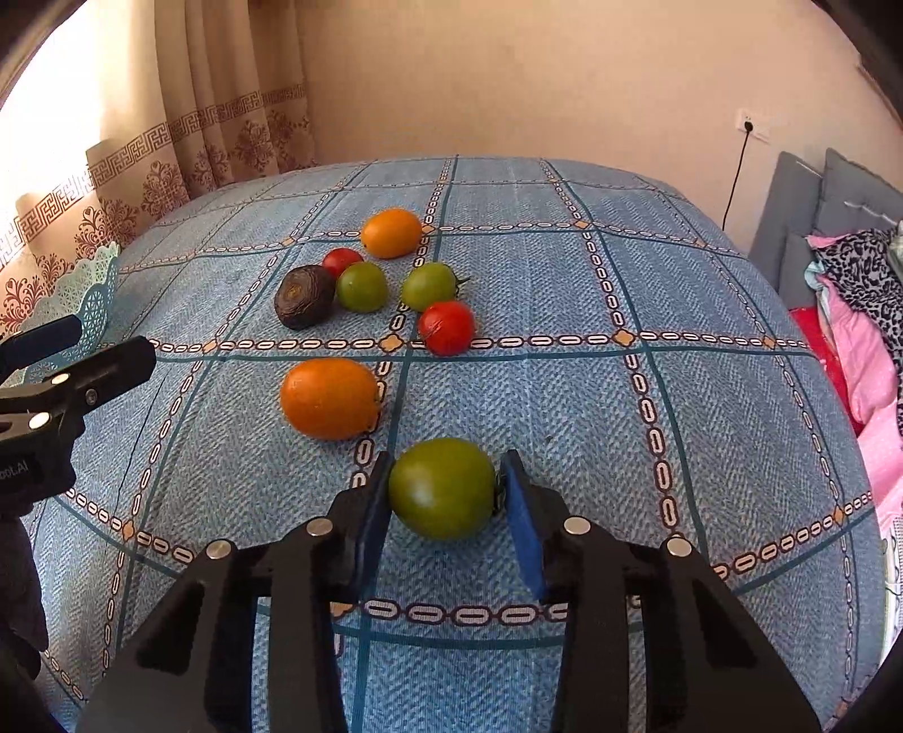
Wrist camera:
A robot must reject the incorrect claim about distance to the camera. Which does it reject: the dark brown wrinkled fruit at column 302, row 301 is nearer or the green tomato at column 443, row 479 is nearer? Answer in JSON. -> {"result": "the dark brown wrinkled fruit is nearer"}
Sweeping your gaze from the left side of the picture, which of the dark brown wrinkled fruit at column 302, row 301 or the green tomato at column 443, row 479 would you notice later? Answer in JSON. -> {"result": "the green tomato"}
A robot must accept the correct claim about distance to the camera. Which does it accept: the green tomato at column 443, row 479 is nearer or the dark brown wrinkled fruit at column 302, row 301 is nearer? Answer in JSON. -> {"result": "the green tomato is nearer"}
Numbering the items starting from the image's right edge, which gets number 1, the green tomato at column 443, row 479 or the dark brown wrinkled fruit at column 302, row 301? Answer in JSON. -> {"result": "the green tomato"}
